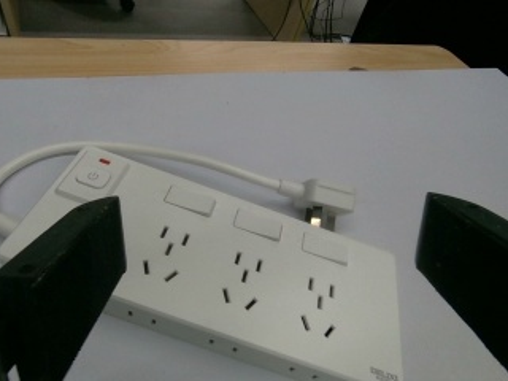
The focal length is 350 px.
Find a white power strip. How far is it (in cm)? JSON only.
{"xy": [248, 281], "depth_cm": 18.7}
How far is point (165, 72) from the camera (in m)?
0.37
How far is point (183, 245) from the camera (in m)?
0.19
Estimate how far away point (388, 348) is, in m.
0.18
